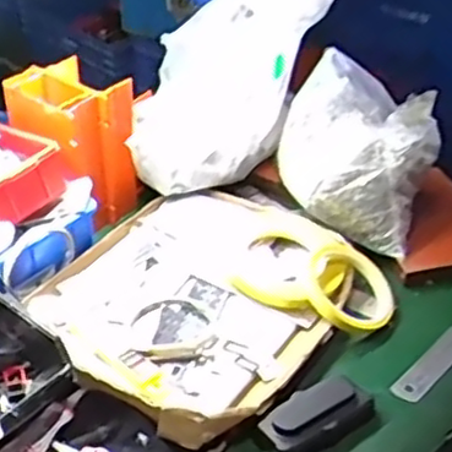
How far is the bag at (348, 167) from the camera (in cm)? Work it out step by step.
Edges: (436, 91), (368, 250)
Physical size ≈ 18.6 cm
Apparent size = √((436 − 368)² + (250 − 91)²) = 173 px
Focal length ≈ 780 px
Depth = focal length × physical size ÷ apparent size = 780 × 18.6 ÷ 173 = 83.9 cm
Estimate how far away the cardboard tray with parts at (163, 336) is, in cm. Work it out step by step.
Edges: (93, 388), (311, 220)
Physical size ≈ 27.5 cm
Apparent size = √((311 − 93)² + (388 − 220)²) = 275 px
Depth = focal length × physical size ÷ apparent size = 780 × 27.5 ÷ 275 = 78.0 cm
